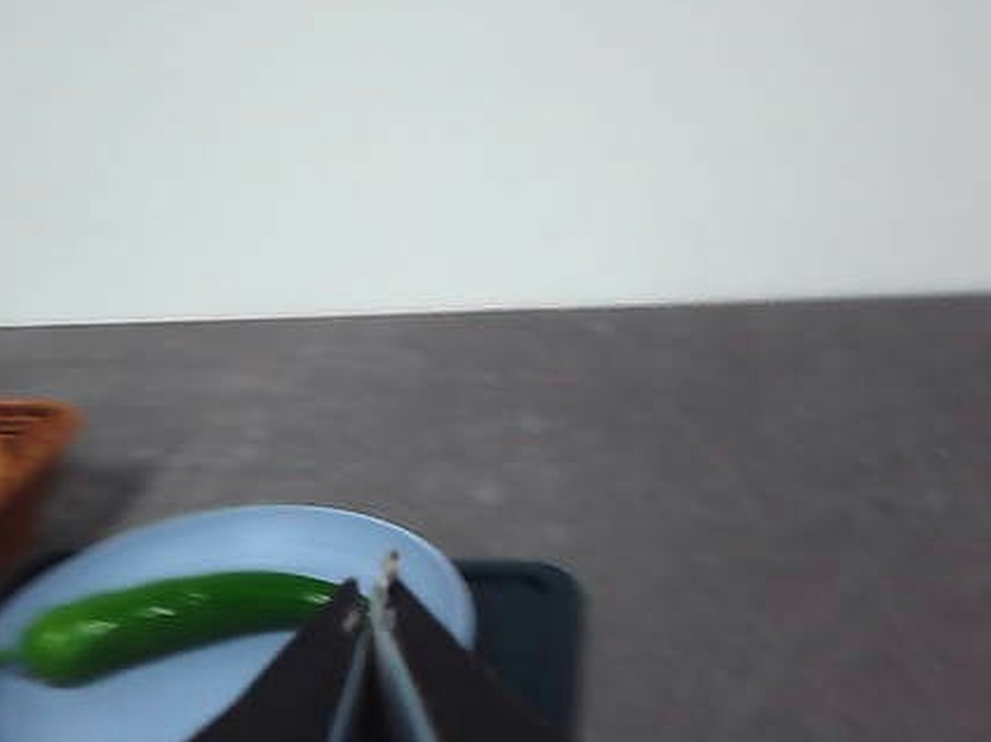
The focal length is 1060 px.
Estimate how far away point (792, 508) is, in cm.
50.7
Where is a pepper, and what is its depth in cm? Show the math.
Pixel: (95, 635)
Endpoints: (146, 582), (164, 653)
Size in pixels = sqrt((164 - 146)^2 + (653 - 582)^2) = 73 px
Physical size ≈ 3.0 cm
Distance = focal length * physical size / size in pixels = 1060 * 3.0 / 73 = 43.6 cm
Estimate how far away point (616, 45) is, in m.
0.707
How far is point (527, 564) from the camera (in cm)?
47.8
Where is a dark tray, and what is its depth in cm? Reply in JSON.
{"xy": [527, 599], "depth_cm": 46.0}
